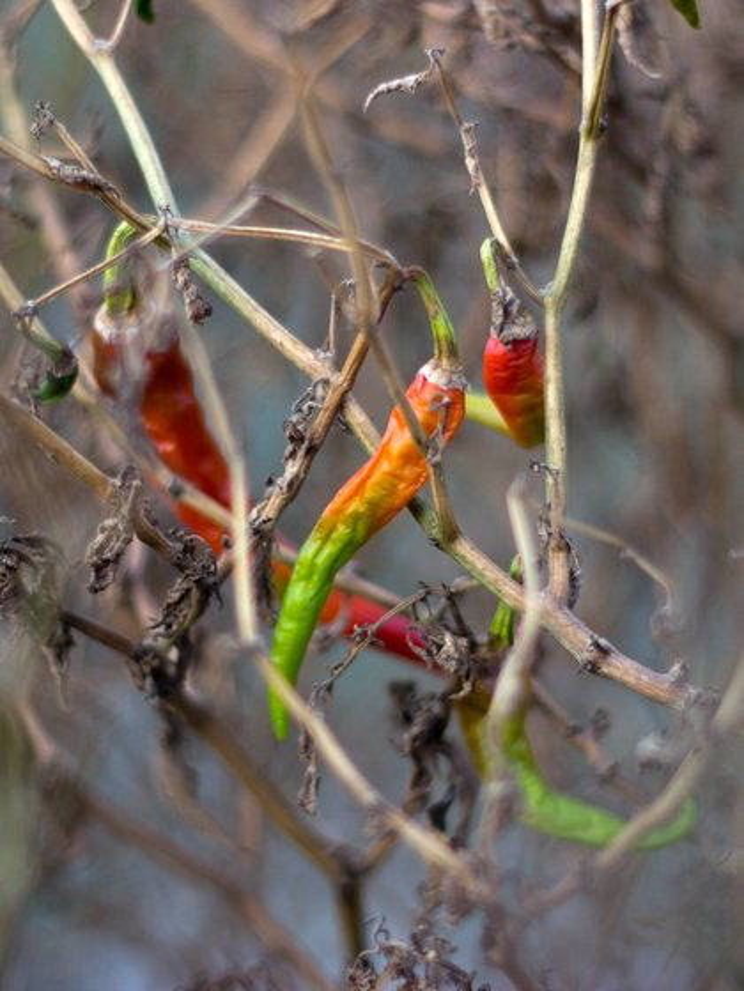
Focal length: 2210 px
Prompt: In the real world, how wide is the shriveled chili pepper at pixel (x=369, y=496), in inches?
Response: 0.4 inches.

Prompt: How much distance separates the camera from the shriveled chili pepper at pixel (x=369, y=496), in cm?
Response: 36.5 centimetres.

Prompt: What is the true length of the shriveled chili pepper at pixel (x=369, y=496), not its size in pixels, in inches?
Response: 2.8 inches.

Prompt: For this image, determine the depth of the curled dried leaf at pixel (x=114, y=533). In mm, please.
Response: 355 millimetres.

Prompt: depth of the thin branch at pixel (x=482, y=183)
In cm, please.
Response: 36.1 centimetres.

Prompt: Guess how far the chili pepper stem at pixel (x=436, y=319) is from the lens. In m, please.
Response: 0.351 metres.

